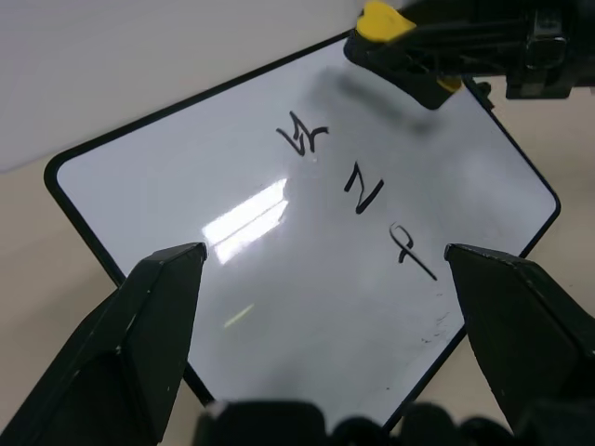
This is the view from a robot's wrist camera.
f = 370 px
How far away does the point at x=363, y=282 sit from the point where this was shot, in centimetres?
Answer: I'd say 18.3cm.
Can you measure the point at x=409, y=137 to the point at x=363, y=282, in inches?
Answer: Roughly 3.9in in a straight line.
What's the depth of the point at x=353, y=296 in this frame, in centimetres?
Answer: Approximately 17.8cm.
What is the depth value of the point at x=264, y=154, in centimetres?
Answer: Close to 18.2cm.
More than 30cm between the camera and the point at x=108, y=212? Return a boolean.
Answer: false
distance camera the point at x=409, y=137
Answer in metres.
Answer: The point at x=409, y=137 sits about 0.224m away.
